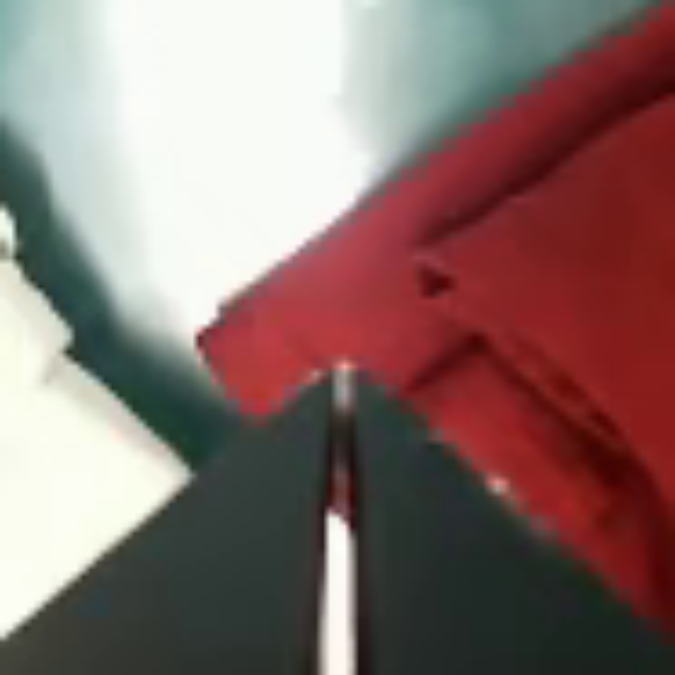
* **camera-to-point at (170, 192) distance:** 40.1 centimeters
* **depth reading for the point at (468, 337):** 39.4 centimeters
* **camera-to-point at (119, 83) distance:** 39.8 centimeters
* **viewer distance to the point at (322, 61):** 39.3 centimeters
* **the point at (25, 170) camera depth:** 40.3 centimeters
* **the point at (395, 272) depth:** 39.6 centimeters
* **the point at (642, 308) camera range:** 37.9 centimeters
